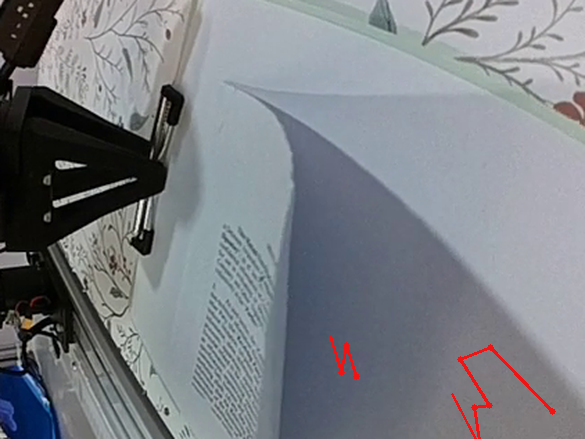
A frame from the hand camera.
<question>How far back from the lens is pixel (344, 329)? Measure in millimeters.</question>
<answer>157</answer>
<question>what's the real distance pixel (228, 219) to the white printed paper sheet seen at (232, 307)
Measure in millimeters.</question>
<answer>39</answer>
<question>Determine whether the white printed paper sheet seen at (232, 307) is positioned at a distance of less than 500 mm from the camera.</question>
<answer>Yes.</answer>
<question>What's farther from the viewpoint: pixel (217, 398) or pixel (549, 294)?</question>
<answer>pixel (217, 398)</answer>
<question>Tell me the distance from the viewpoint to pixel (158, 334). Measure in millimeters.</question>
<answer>272</answer>
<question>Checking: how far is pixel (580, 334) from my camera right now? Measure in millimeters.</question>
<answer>96</answer>
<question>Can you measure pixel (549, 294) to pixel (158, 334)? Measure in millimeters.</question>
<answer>228</answer>
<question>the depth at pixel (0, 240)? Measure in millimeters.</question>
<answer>186</answer>
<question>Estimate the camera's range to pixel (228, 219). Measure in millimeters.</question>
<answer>205</answer>
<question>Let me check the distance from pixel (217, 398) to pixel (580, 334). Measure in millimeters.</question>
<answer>177</answer>
